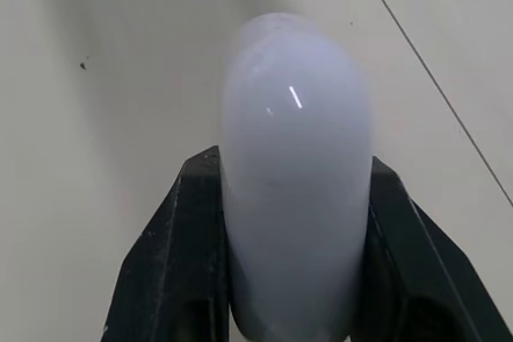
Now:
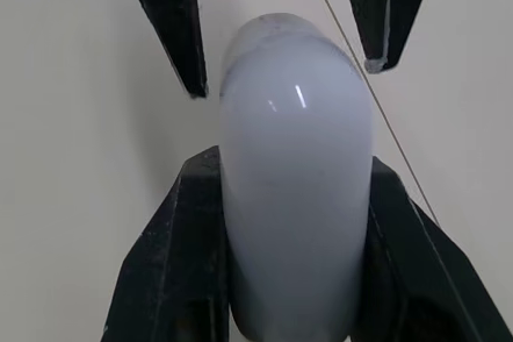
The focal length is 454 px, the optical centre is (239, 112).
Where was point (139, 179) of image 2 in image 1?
[65, 7]
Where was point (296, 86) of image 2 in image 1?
moved
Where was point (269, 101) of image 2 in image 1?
moved
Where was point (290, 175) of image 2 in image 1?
moved
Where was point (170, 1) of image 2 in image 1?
moved
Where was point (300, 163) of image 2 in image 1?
moved
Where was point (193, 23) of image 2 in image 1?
moved
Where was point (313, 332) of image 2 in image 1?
on the gripper
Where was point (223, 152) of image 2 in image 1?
on the gripper
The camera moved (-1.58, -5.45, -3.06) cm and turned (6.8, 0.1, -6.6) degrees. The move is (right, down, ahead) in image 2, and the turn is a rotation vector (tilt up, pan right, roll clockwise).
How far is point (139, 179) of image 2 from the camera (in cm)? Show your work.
Same point in image 1: (65, 7)
Lens distortion: small
Without the rotation = (65, 7) rotated by (-6.8, -0.1, 6.6) degrees = (78, 44)
Shift in y = 44 − 179 = -135 px
Pixels from centre = 44 − 112 = -68 px
Depth = (focal length × move down − pixels from centre × move ahead) / shift = (454 × (-5.45) − (-68) × (-3.06)) / (-135) = (-2474.3 − 208.08) / (-135) = -2682.38 / (-135) = 19.9 cm
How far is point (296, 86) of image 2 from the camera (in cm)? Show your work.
Same point in image 1: it moved, so can't triangulate
Depth ≈ 6.0 cm
